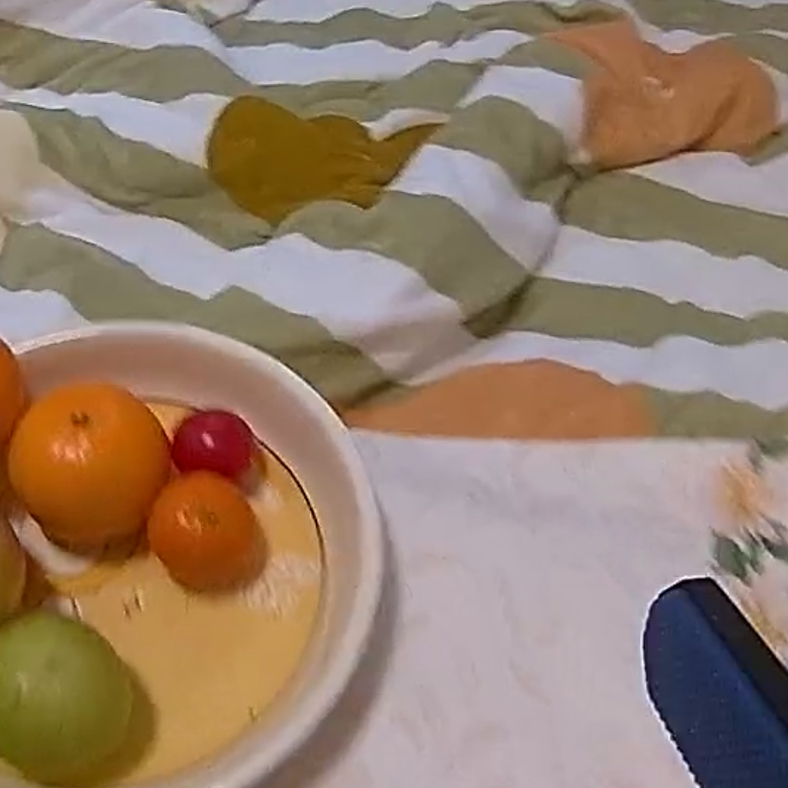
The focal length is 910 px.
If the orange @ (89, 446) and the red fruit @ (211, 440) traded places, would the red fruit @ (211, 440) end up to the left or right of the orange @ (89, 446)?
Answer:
left
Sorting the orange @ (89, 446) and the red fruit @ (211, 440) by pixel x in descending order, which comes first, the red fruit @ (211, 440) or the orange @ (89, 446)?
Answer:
the red fruit
